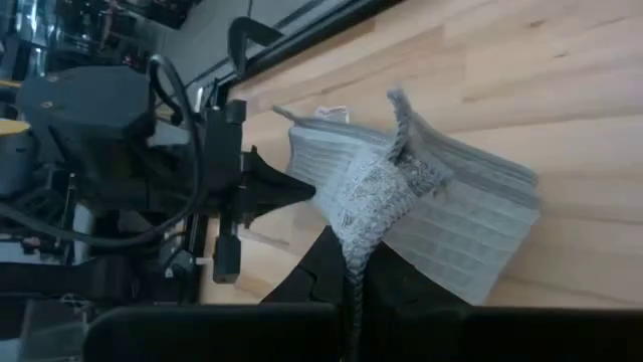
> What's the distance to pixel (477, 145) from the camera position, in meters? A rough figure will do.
Roughly 0.23 meters from the viewpoint.
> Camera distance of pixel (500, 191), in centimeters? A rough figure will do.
It's about 18 centimeters away.
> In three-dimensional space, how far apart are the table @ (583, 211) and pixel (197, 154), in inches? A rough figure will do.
They're about 10 inches apart.
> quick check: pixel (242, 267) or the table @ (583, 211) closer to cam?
The table @ (583, 211).
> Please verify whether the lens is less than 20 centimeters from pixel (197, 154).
No
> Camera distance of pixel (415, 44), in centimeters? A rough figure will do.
Pixel (415, 44) sits about 29 centimeters away.
